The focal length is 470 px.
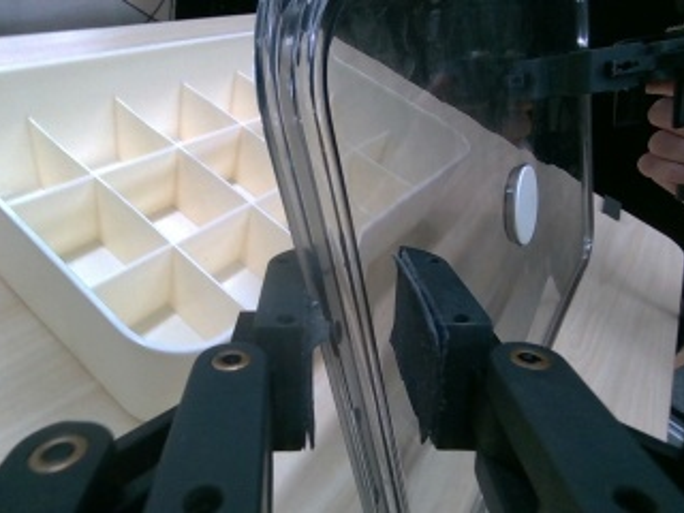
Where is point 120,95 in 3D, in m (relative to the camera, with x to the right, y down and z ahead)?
(-0.147, -0.107, 0.297)

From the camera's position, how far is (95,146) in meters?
0.301

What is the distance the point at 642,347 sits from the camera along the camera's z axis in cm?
38.0

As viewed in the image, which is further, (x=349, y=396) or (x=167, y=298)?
(x=167, y=298)

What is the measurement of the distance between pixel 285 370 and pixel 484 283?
15.4 cm

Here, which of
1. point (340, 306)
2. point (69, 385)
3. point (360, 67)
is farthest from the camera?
point (69, 385)

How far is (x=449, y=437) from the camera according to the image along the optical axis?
82 mm

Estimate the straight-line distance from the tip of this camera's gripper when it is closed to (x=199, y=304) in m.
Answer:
0.142

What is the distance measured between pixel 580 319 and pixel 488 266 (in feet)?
0.682

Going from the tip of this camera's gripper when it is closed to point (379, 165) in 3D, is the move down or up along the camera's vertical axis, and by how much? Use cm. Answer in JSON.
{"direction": "up", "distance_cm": 3.4}

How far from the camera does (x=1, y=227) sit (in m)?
0.187

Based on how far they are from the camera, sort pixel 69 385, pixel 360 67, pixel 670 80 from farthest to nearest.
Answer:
pixel 670 80
pixel 69 385
pixel 360 67

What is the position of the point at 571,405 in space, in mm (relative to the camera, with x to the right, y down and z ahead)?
(30, 19, 62)

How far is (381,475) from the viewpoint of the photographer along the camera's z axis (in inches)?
3.95

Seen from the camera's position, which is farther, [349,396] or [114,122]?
[114,122]

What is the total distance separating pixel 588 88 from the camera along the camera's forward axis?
273 mm

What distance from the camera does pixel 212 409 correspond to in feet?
0.196

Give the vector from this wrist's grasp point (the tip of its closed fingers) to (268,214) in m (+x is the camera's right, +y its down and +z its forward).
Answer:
(-0.044, -0.031, 0.148)

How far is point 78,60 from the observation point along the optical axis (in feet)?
0.859

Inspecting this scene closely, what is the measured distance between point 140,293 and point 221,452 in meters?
0.192

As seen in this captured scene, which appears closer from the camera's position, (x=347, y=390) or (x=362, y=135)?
(x=347, y=390)

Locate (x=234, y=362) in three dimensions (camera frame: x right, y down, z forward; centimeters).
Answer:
(-1.7, 1.7, 7.1)

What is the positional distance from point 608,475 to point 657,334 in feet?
1.385

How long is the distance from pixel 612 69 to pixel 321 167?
0.266 metres

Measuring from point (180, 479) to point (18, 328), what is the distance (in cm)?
22.2

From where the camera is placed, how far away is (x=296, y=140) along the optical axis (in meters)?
0.077

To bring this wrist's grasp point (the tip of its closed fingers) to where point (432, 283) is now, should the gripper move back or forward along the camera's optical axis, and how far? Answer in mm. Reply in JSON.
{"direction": "back", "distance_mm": 23}
